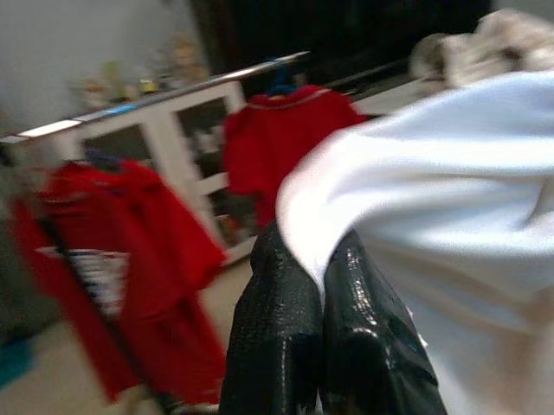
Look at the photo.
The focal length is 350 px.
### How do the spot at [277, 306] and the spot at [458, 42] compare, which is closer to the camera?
the spot at [277, 306]

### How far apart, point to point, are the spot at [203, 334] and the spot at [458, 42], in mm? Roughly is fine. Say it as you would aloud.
nine hundred fifty-one millimetres

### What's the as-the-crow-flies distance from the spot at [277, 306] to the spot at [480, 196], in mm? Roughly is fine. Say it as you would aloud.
seventy-three millimetres

